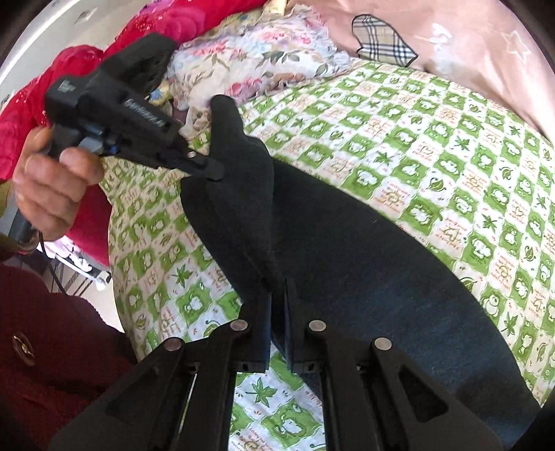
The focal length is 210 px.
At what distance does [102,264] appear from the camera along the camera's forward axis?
1.893 ft

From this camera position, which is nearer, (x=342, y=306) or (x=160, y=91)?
(x=342, y=306)

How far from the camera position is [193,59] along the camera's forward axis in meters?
0.344

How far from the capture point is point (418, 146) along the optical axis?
0.225 meters

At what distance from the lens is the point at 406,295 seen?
13.1cm

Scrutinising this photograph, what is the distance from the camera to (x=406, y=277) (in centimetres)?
13.8

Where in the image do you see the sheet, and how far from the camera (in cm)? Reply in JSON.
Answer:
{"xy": [451, 156], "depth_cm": 20.0}

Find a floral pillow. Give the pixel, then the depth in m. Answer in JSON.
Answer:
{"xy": [243, 59], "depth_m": 0.367}

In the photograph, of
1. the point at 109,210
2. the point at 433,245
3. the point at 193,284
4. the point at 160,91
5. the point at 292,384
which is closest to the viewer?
the point at 292,384

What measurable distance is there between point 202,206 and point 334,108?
0.889 feet

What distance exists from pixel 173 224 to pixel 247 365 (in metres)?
0.276

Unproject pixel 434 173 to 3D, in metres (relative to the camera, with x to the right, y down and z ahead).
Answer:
(0.196, -0.068, 0.202)

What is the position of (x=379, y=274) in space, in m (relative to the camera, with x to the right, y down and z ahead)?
(0.080, 0.036, 0.148)

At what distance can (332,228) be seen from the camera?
18.9 centimetres

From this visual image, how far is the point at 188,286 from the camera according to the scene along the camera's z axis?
0.229 meters

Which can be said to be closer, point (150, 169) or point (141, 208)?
point (141, 208)

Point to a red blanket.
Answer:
(69, 69)

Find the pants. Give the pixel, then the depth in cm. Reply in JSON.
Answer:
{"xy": [347, 260], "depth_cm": 16.6}

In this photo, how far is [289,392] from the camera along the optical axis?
14.1 centimetres

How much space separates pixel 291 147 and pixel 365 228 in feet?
0.615

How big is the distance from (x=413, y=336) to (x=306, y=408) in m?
0.104
